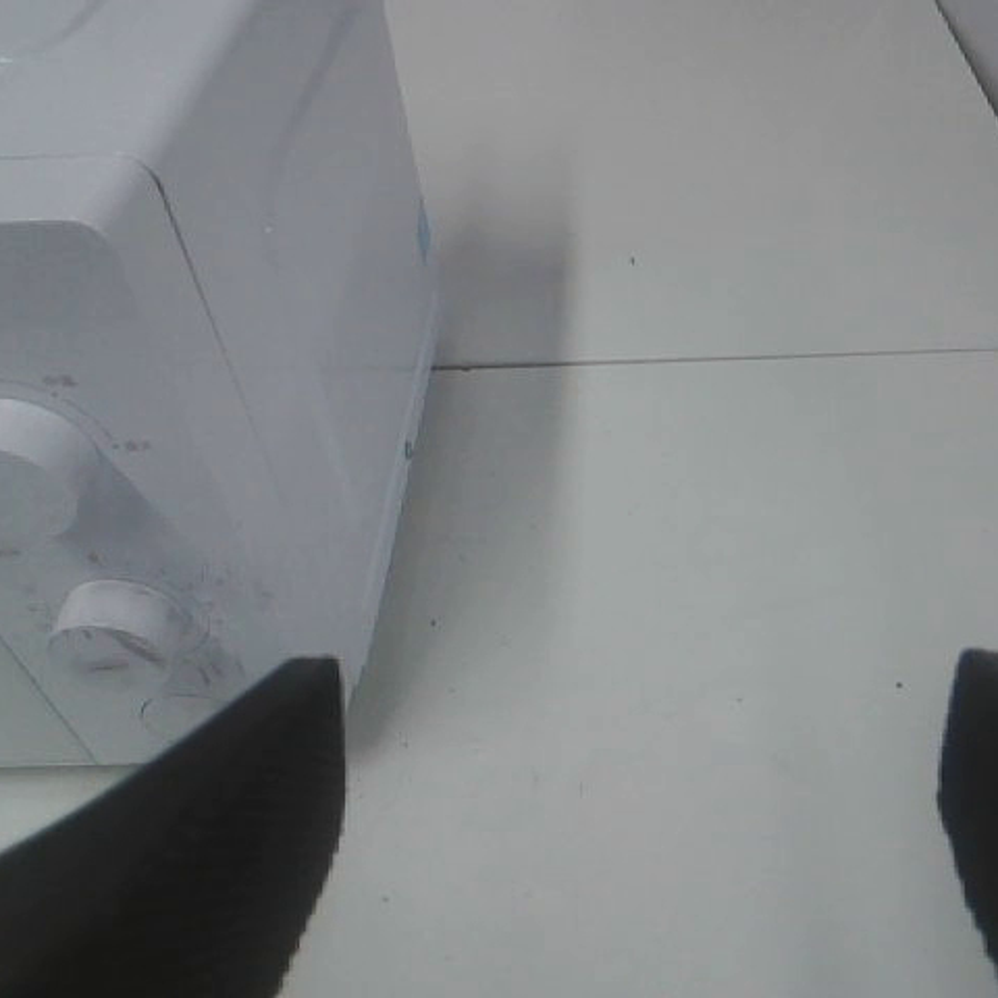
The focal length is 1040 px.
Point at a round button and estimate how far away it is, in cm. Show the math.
Position in the image: (36, 462)
Endpoints: (39, 406), (39, 541)
Size in the image = 541 - 406 = 135 px
Physical size: about 3.8 cm
Depth = focal length * physical size / size in the image = 1040 * 3.8 / 135 = 29.3 cm
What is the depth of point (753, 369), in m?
0.586
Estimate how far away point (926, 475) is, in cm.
52.2
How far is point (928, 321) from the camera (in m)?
0.612
